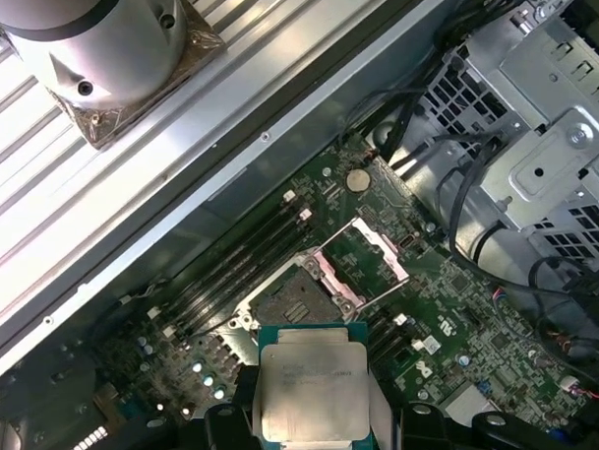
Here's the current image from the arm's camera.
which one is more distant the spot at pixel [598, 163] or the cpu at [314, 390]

The spot at pixel [598, 163]

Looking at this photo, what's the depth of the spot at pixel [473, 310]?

0.330 m

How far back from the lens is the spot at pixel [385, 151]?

0.350 m

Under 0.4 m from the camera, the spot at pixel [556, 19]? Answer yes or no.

Yes

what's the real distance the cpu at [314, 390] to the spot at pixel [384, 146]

0.250 m

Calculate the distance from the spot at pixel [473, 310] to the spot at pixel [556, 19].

0.222 m

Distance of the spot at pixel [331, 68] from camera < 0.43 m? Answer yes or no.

Yes

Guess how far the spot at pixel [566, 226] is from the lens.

0.306 m

